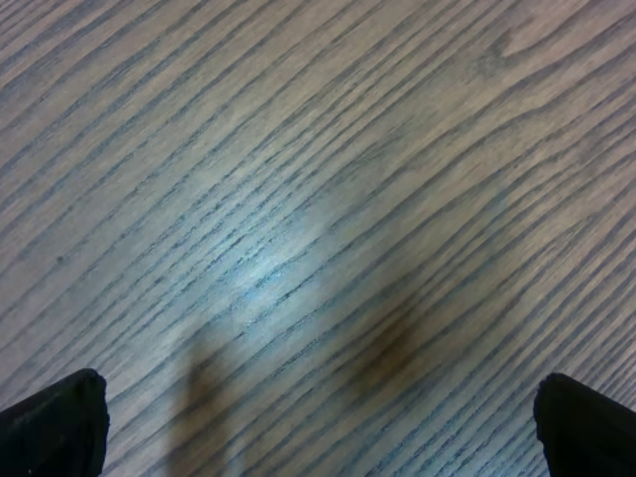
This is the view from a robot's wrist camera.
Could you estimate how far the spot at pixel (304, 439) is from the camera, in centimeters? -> 14.4 centimeters.
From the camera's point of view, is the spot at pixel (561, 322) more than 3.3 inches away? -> Yes.
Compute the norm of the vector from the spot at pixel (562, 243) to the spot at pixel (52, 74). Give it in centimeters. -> 20.0 centimeters.
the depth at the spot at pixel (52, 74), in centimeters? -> 16.5 centimeters.
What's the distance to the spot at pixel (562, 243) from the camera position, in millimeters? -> 151 millimeters.
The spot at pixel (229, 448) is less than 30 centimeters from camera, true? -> Yes.
